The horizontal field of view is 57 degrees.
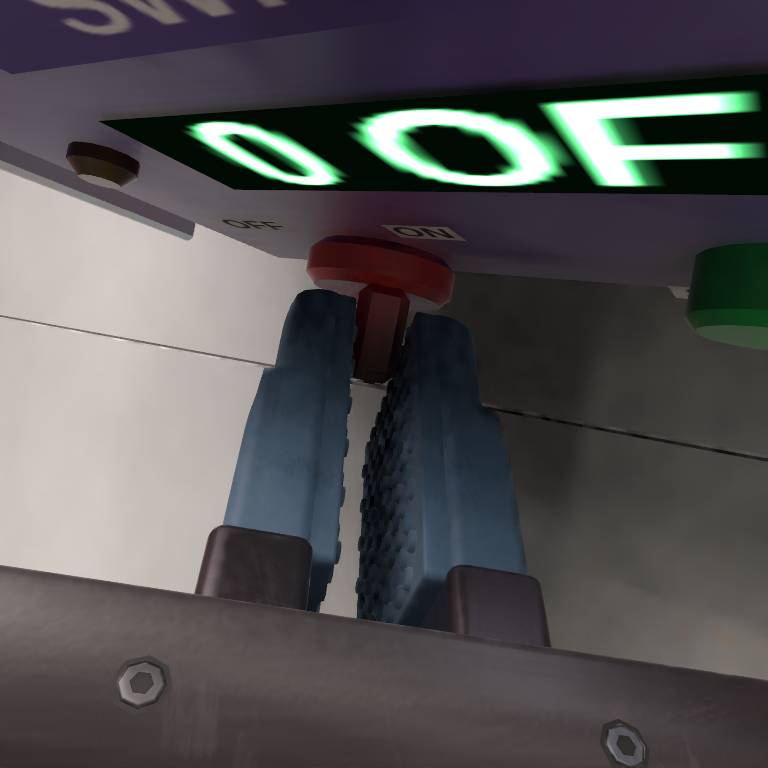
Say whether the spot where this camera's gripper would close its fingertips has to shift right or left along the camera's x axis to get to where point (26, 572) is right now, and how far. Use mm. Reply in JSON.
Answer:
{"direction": "left", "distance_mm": 27}

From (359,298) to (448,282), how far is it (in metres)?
0.018

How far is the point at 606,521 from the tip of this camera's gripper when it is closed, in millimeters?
54

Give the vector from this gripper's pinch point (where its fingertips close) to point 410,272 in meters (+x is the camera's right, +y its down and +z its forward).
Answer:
(0.009, -0.019, -0.010)

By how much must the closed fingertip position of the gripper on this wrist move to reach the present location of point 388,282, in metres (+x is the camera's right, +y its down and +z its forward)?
(0.005, -0.017, -0.010)

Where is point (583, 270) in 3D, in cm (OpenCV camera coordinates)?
(3.3, -1.9, 11.8)

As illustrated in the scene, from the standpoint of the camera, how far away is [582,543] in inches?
5.38

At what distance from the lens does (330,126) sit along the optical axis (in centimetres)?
7.3

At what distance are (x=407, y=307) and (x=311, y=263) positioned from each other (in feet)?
0.065

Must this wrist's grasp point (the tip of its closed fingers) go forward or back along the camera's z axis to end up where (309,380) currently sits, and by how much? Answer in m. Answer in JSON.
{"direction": "back", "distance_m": 0.032}

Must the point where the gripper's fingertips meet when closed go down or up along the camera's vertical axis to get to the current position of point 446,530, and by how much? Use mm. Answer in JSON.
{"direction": "down", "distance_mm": 18}

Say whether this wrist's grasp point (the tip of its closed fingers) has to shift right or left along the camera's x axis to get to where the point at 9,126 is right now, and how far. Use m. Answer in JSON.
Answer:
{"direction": "left", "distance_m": 0.048}

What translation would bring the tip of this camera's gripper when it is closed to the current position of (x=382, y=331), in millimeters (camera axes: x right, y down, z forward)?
(4, -9, -11)

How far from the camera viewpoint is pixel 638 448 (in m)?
0.133

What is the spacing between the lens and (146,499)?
20.0cm

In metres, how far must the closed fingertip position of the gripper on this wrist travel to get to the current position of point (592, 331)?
0.048

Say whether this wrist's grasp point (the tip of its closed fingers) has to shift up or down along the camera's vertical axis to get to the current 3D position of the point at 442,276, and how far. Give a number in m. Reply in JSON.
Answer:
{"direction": "up", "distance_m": 0.019}

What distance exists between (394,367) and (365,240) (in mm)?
23

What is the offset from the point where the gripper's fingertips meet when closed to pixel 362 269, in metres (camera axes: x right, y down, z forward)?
(0.001, -0.019, -0.011)

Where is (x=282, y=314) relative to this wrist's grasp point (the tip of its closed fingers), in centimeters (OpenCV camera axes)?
(-2.2, -1.8, 5.1)
